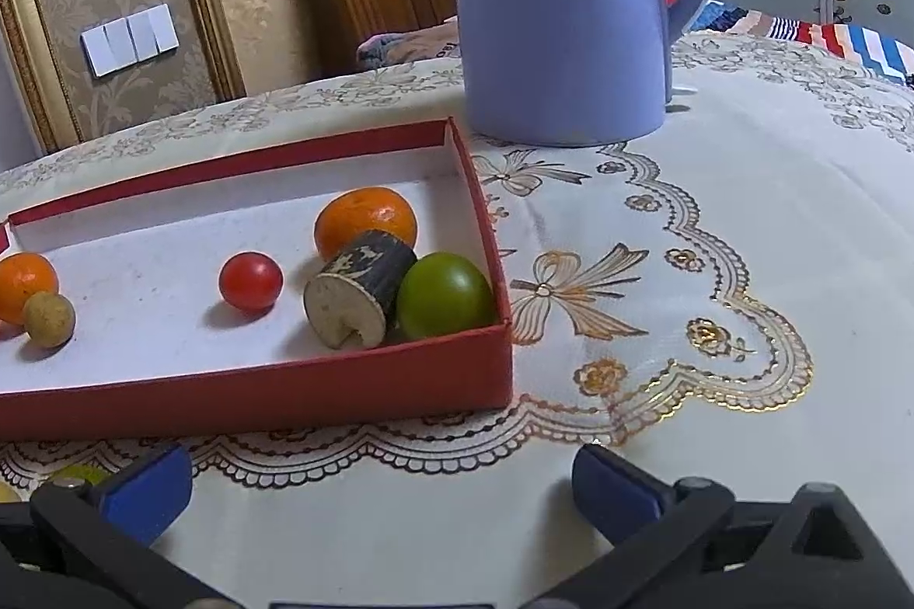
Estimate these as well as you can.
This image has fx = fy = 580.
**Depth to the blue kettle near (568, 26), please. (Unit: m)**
0.316 metres.

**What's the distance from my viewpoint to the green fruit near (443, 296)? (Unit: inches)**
7.6 inches.

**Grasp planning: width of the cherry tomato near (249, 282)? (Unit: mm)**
27 millimetres.

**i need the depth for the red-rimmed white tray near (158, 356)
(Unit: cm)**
24.0 centimetres.

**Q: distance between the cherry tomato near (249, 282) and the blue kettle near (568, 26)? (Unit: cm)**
24.8 centimetres.

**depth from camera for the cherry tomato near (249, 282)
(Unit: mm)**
239 millimetres.

